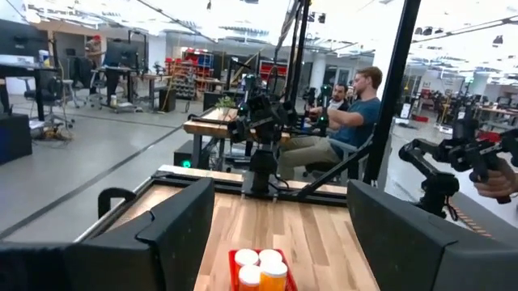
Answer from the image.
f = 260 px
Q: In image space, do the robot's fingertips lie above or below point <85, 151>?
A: below
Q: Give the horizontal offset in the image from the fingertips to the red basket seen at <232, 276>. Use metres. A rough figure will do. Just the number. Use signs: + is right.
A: -0.06
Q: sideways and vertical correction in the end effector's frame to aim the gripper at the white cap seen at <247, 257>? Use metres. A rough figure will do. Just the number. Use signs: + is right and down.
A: [-0.04, 0.31]
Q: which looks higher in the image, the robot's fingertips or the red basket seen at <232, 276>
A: the robot's fingertips
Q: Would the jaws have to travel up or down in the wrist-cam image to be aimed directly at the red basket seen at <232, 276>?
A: down
